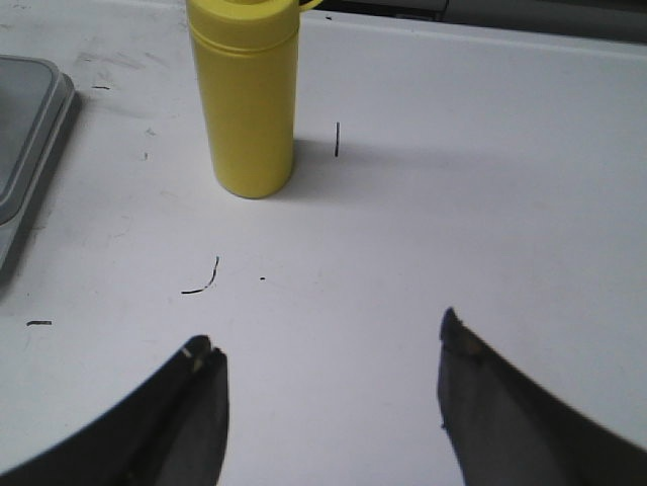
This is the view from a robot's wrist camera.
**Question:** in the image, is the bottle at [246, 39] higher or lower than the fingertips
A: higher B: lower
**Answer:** A

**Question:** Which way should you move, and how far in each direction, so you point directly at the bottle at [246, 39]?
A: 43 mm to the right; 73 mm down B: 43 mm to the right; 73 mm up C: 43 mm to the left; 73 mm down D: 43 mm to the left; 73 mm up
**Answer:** D

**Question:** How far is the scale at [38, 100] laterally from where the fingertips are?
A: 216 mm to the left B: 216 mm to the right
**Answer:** A

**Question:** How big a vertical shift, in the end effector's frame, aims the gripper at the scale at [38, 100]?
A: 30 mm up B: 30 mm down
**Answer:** A

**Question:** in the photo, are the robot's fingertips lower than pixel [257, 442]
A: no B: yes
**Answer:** A

